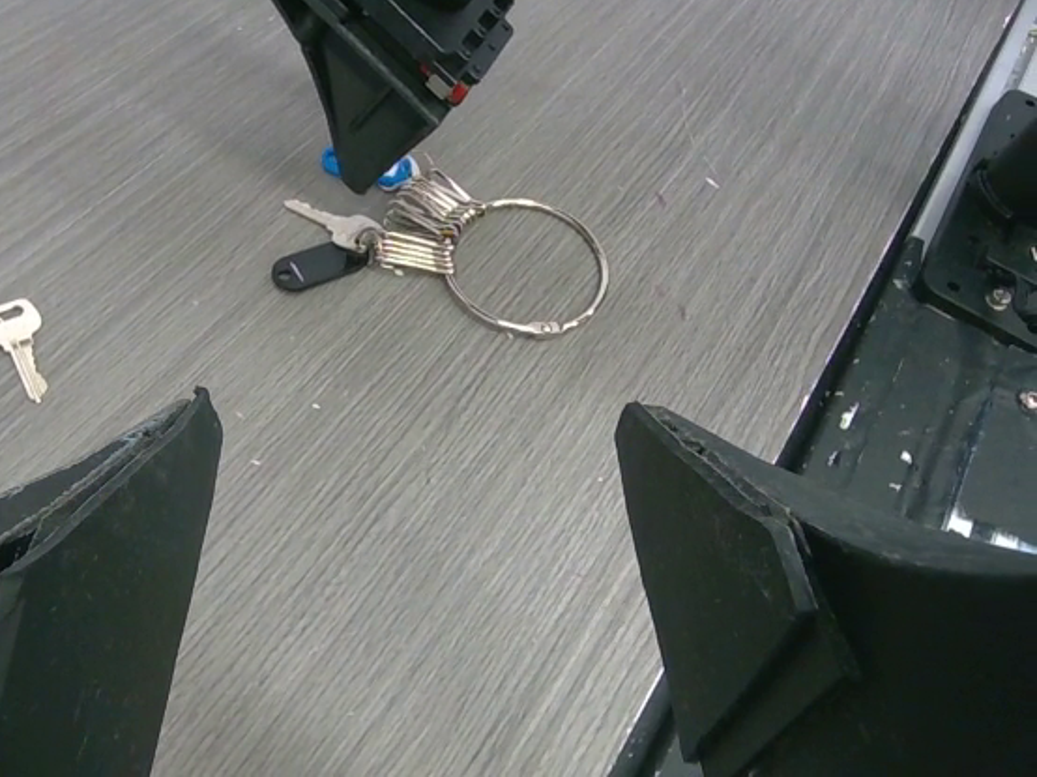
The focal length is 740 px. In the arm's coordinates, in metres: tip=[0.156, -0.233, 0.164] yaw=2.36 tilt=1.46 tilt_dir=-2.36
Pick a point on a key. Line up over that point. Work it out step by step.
Key: pixel (349, 229)
Going straight down, the gripper lands at: (398, 602)
Gap right in the image ≈ -0.029 m
Gap up in the image ≈ 0.177 m
Image right, in the arm's axes = (cos(yaw), sin(yaw)) = (cos(2.36), sin(2.36)) = (-0.710, 0.704)
Image up, in the arm's axes = (-sin(yaw), cos(yaw)) = (-0.704, -0.710)
Move = gap right × image right + gap up × image up = -0.029 × (-0.710, 0.704) + 0.177 × (-0.704, -0.710) = (-0.104, -0.146) m
New position = tip + move = (0.156, -0.233) + (-0.104, -0.146) = (0.052, -0.379) m
Length of the move = √((-0.104)² + (-0.146)²) = 0.179 m
Lined up already (within 0.02 m)? 0.179 ≥ 0.02, so no
